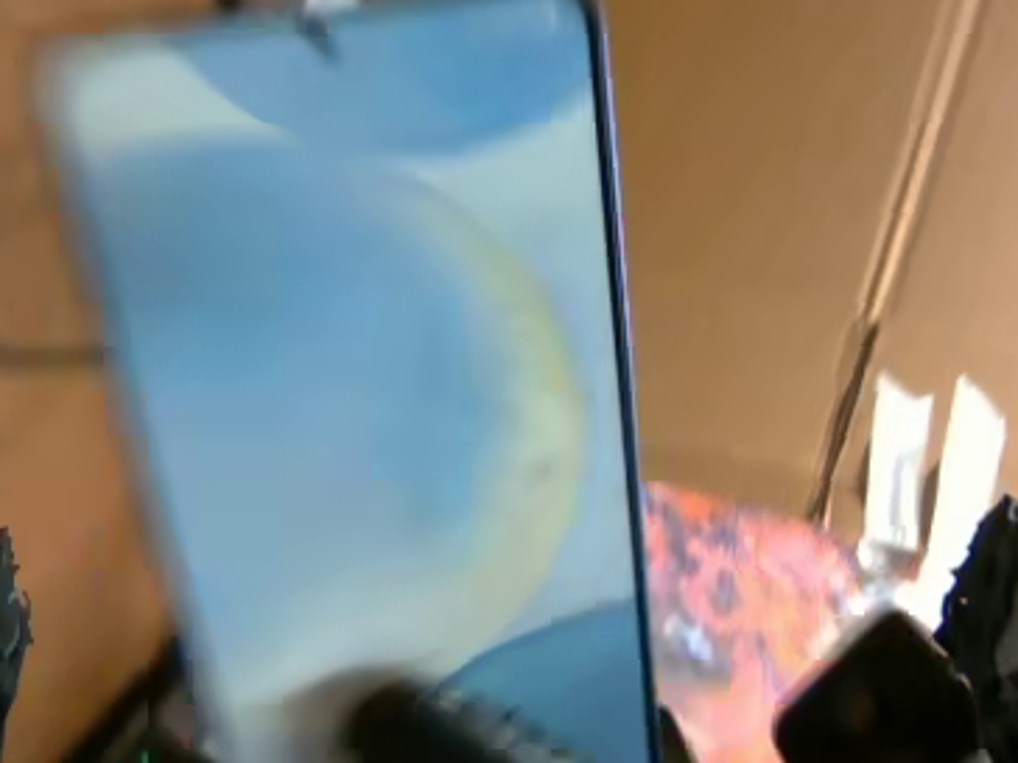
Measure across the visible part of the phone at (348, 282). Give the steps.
True span ≈ 10.9 cm
Edges: (317, 17), (396, 677)
Span in pixels = √((396 - 317)² + (677 - 17)²) = 665 px
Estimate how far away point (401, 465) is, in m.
0.148
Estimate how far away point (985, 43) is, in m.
0.759
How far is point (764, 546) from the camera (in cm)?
93.6
